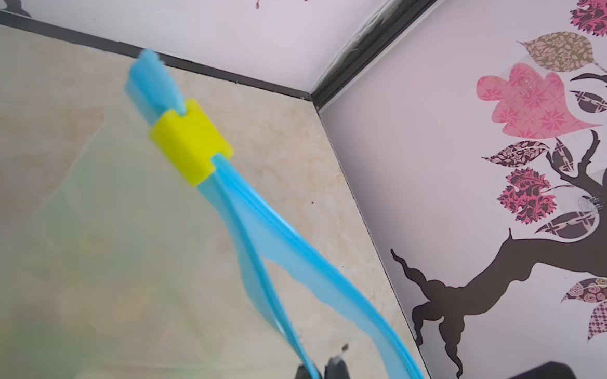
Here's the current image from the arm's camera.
ok so the spot at pixel (74, 152) and the spot at pixel (555, 240), which one is further away from the camera in this shot
=> spot at pixel (555, 240)
Identify whichever of the spot at pixel (42, 128) and the spot at pixel (499, 93) lies farther from the camera.
=> spot at pixel (499, 93)
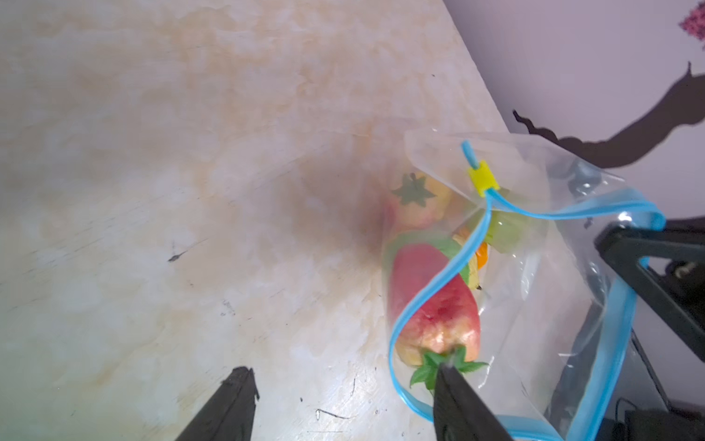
ok so the spot at pixel (127, 416) and the spot at pixel (398, 51), which one is further away from the camera in this shot
=> spot at pixel (398, 51)
Identify whichever of the spot at pixel (54, 407) and the spot at pixel (375, 376) lies farther from the camera.
=> spot at pixel (375, 376)
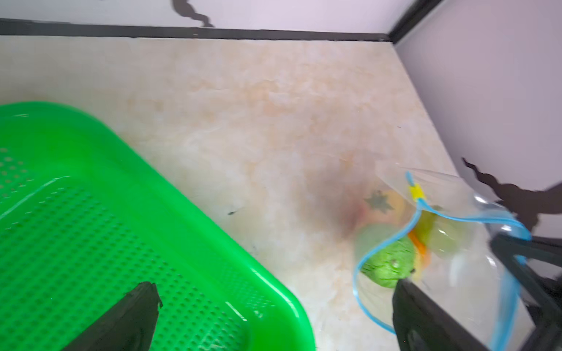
ok so the spot at pixel (176, 199) and the spot at pixel (366, 338), which one is further away from the camera in this shot
=> spot at pixel (366, 338)
